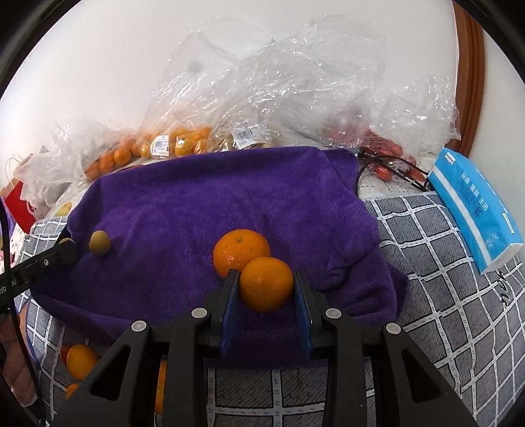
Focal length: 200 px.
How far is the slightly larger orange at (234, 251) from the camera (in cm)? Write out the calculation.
Real size ≈ 4.1 cm
Edge pixels: (212, 264), (263, 236)
Size in the image = √((263 − 212)² + (264 − 236)²) = 58 px
Distance from the camera = focal length × real size ÷ size in the image = 200 × 4.1 ÷ 58 = 14.1 cm
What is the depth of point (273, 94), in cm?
22.7
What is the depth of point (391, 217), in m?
0.186
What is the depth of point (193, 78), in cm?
25.7
